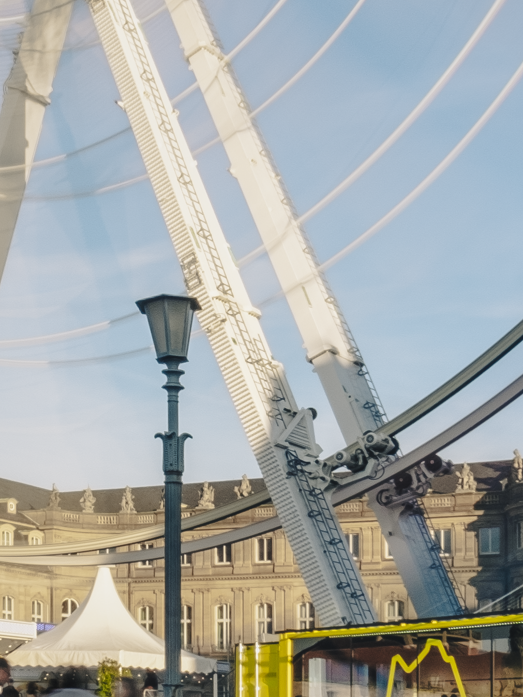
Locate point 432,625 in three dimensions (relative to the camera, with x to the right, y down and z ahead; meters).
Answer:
(1.60, 2.58, 16.90)

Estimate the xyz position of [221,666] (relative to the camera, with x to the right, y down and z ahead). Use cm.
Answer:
(-72, 559, 3185)

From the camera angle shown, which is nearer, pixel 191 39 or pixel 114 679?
pixel 191 39

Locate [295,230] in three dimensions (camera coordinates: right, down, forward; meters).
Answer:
(0.47, -1.67, 24.88)

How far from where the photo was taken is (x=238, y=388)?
2402 cm

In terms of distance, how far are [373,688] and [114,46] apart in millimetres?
10740

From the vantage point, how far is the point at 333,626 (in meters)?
22.0

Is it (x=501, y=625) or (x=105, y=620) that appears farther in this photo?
(x=105, y=620)

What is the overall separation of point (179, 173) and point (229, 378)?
2871mm

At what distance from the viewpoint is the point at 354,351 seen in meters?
25.2

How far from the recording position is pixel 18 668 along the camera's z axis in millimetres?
34704

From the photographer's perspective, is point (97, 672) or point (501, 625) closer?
point (501, 625)

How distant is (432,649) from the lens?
54.8 feet

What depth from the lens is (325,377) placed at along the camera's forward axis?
25.3 m

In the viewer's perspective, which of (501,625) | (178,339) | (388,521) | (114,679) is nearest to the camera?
(178,339)

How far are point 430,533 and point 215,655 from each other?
34.9 m

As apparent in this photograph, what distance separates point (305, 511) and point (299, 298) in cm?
320

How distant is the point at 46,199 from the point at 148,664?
8.56 m

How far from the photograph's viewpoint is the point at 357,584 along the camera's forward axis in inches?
910

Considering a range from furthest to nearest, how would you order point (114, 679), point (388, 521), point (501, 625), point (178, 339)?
1. point (114, 679)
2. point (388, 521)
3. point (501, 625)
4. point (178, 339)

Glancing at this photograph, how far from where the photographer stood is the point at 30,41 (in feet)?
92.5

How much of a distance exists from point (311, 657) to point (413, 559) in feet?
20.4

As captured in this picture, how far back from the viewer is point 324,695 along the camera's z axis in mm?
18031
